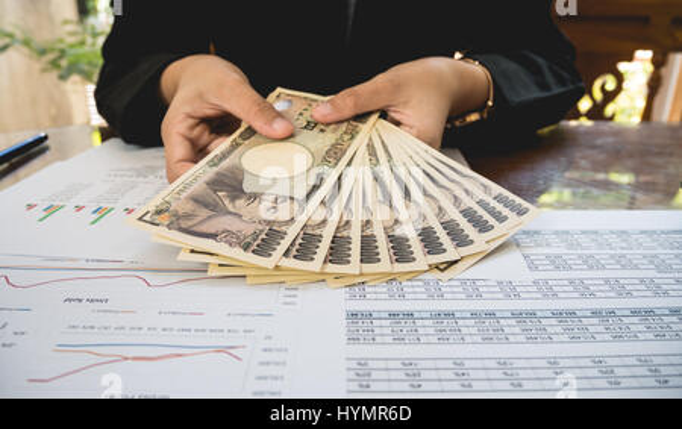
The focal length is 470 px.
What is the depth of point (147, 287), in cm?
26.5
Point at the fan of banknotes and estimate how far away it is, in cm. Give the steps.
Pixel: (331, 206)
Endpoints: (140, 209), (534, 209)
Apparent size = 534 - 140 = 394 px
Real size: about 26.5 cm
Distance = focal length * real size / apparent size = 470 * 26.5 / 394 = 31.6 cm
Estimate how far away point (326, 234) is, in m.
0.29
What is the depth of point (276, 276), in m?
0.27
